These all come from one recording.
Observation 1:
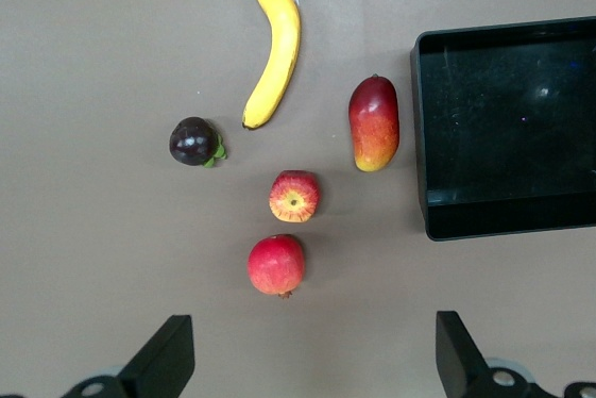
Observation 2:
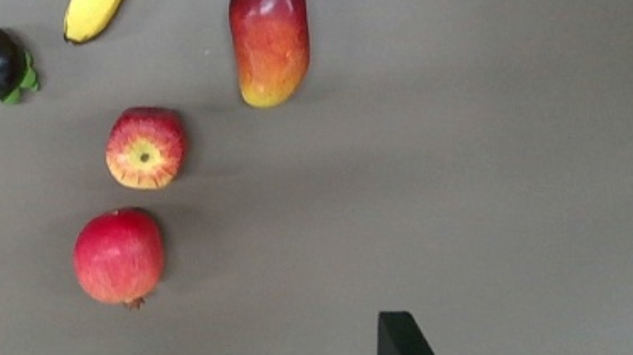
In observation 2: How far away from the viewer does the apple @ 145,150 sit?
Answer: 0.521m
